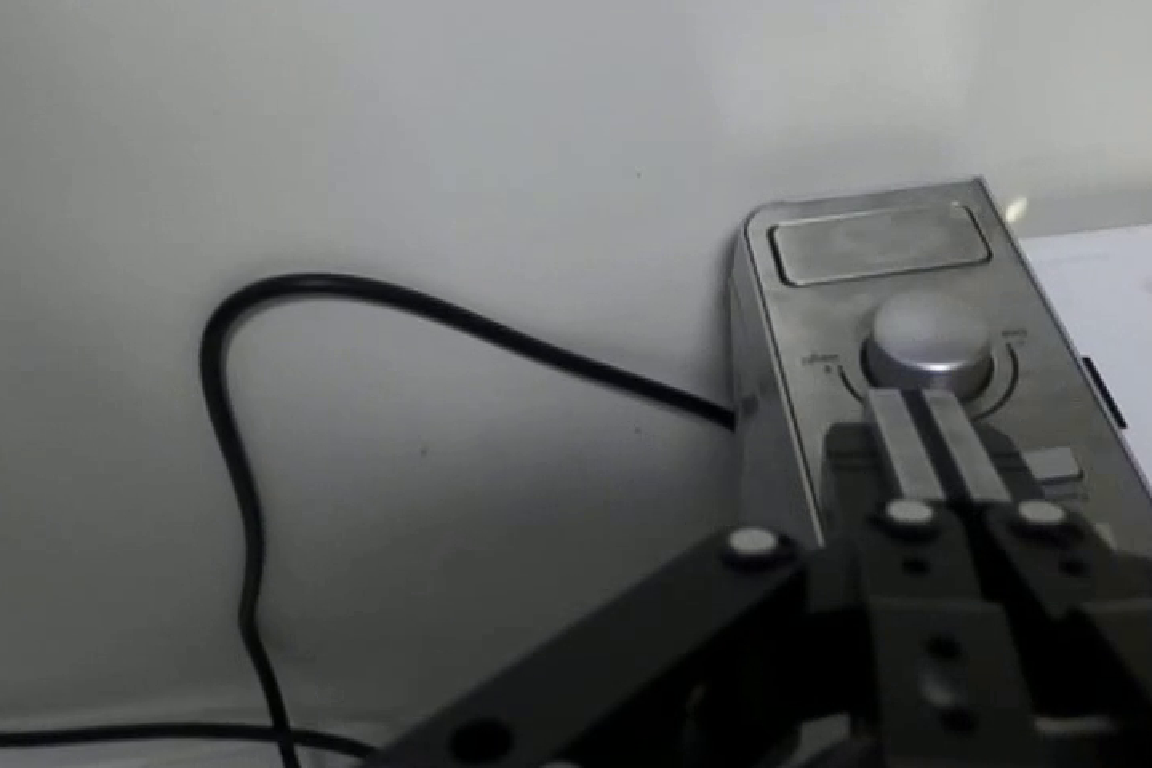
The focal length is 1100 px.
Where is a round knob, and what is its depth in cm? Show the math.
Pixel: (932, 340)
Edge pixels: (867, 336), (991, 350)
Apparent size = sqrt((991 - 867)^2 + (350 - 336)^2) = 125 px
Real size ≈ 3.0 cm
Depth = focal length * real size / apparent size = 1100 * 3.0 / 125 = 26.4 cm
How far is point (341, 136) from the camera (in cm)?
31.2
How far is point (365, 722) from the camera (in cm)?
53.7
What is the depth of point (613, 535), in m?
0.465
